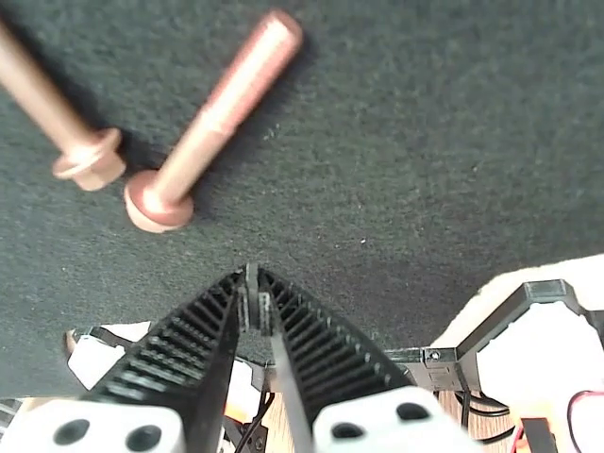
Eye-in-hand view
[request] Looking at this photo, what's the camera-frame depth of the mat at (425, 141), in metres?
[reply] 0.109 metres
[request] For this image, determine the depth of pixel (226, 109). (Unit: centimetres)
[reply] 10.8 centimetres
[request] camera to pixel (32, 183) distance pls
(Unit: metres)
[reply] 0.156 metres
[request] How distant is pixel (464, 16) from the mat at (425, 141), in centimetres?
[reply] 3.1 centimetres
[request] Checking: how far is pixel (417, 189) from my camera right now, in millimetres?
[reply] 121 millimetres
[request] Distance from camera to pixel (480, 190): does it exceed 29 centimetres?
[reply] No
